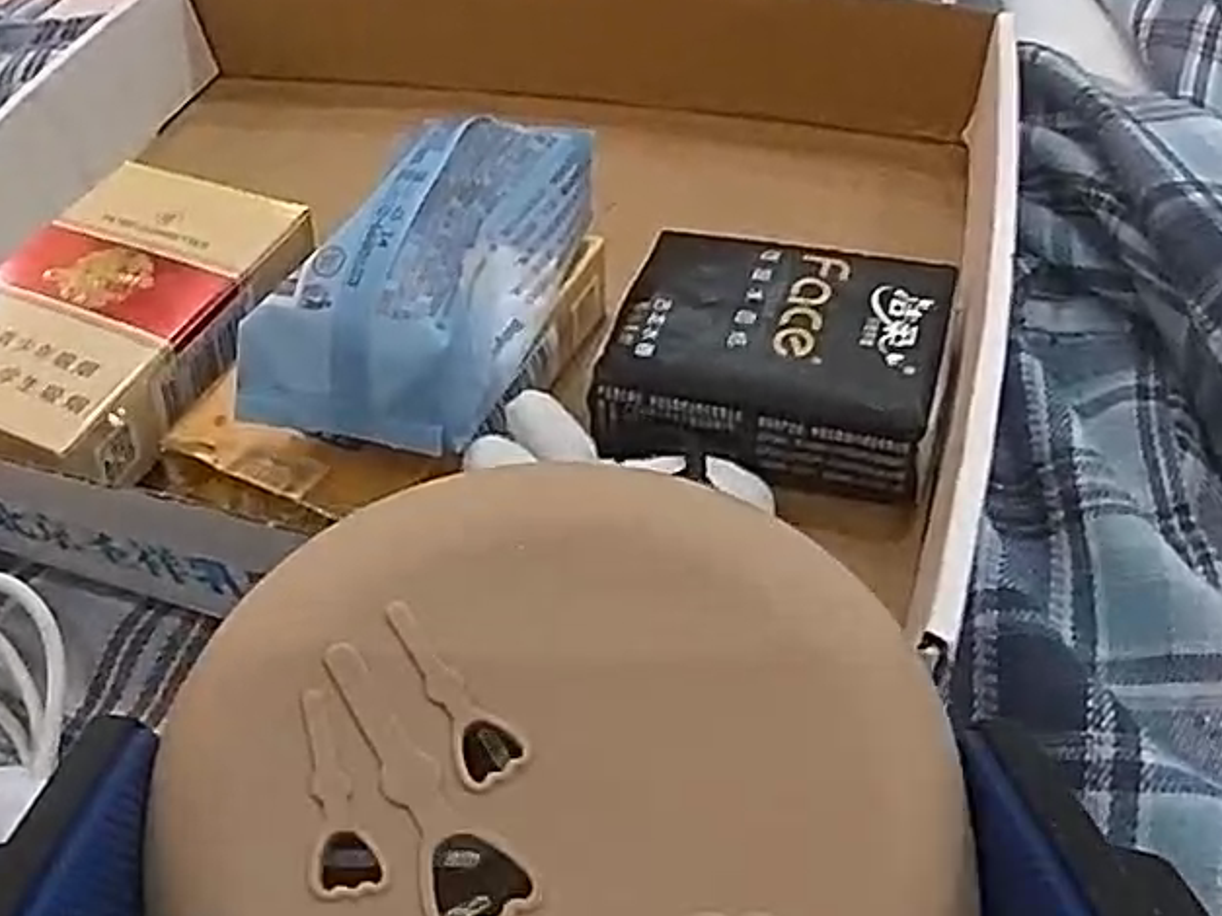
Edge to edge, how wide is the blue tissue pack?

3.9 centimeters

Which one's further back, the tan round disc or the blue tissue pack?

The blue tissue pack

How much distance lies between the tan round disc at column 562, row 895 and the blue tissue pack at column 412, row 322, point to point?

11.0 centimeters

